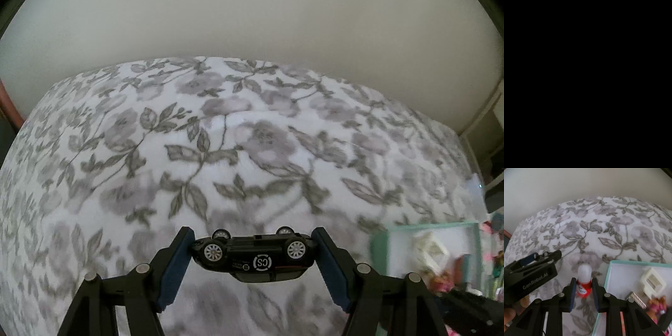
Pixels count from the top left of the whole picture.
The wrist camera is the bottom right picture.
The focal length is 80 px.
(1) is the camera less than 20 cm away from the white cap seen at <584, 281>
Write 1 for yes and 0 for no.
Solution: 1
(2) How far back from the lens is the teal-rimmed white box seen at <609, 271>? Round it. Reply in plain English.
Solution: Looks like 13 cm.
(3) Point <581, 241> is how far from the camera? Round it. Reply in plain English.
Solution: The depth is 20 cm.
(4) How far does point <541, 250> lie from the point of view of this shot? Round it. Reply in plain English.
Solution: Approximately 24 cm.
